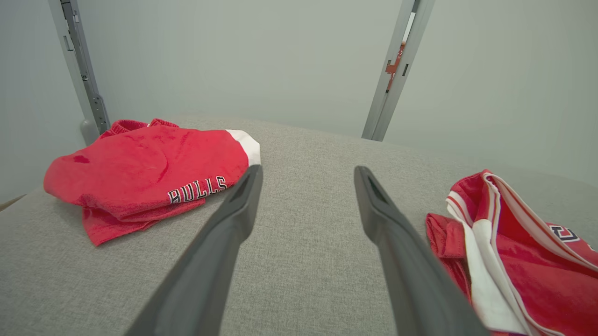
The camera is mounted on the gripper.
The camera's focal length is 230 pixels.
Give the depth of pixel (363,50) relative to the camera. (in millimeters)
648 mm
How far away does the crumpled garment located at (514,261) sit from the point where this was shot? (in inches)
8.0 in
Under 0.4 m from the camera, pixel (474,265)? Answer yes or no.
Yes
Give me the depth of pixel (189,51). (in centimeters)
69.6 cm
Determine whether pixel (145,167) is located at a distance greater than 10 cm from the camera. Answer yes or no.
Yes
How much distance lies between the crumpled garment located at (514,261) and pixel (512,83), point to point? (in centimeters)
70.1 cm
